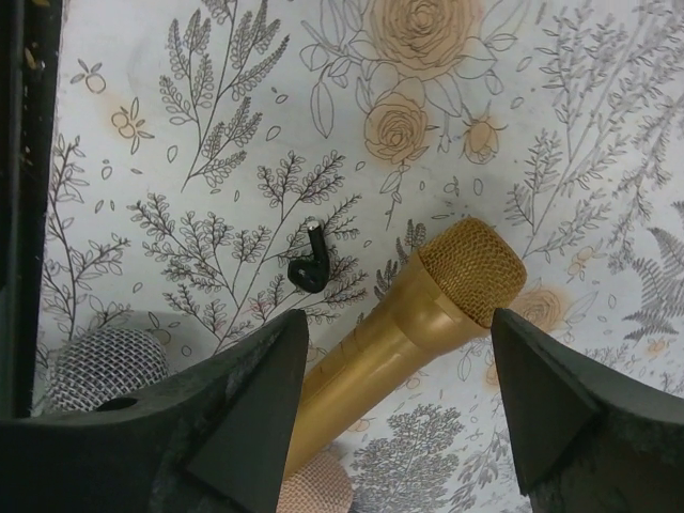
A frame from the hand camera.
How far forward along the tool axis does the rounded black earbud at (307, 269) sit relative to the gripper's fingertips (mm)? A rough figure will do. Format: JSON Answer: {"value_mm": 45}
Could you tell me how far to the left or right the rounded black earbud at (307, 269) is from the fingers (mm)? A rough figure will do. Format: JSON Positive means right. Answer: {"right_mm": -40}
